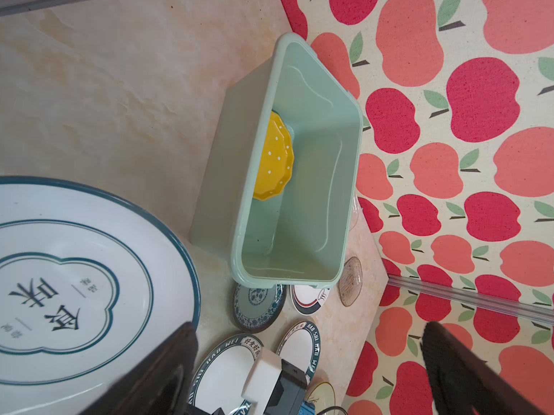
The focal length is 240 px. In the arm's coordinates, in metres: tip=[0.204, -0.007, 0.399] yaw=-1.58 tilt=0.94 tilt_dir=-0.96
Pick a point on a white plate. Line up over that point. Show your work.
White plate: at (84, 277)
Where the gripper would land: (175, 270)
Gap right in the image ≈ -0.046 m
Gap up in the image ≈ -0.003 m
Image right, in the arm's axes = (cos(yaw), sin(yaw)) = (cos(-1.58), sin(-1.58)) = (-0.009, -1.000)
Image up, in the arm's axes = (-sin(yaw), cos(yaw)) = (1.000, -0.009)
Move = gap right × image right + gap up × image up = -0.046 × (-0.009, -1.000) + (-0.003) × (1.000, -0.009) = (-0.003, 0.046) m
Target = tip + move = (0.204, -0.007) + (-0.003, 0.046) = (0.201, 0.039) m
Length of the move = √((-0.003)² + 0.046²) = 0.046 m
Lined up before the move (within 0.02 m)? 0.046 ≥ 0.02, so no
